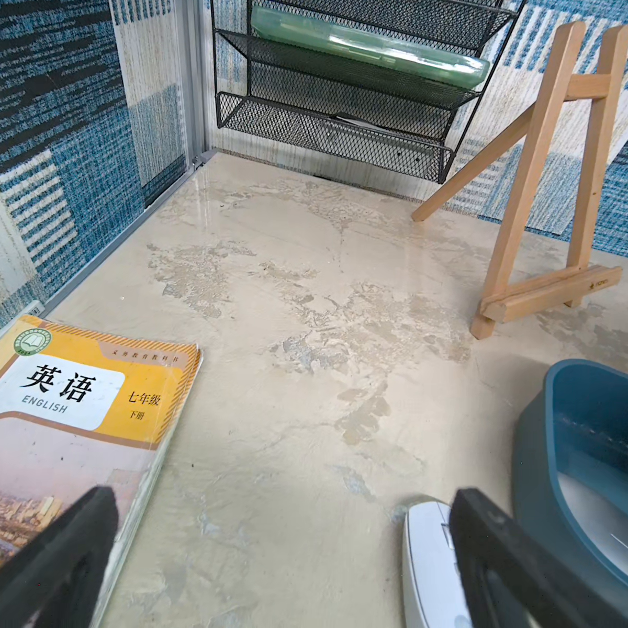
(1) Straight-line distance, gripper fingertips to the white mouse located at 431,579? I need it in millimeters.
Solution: 179 mm.
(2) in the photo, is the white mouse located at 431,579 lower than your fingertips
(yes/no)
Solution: Yes.
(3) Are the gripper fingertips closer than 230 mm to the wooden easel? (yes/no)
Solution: No.
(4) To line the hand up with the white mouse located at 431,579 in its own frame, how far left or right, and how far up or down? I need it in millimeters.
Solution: Right 87 mm, down 146 mm.
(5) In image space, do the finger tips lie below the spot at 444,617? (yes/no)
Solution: No.
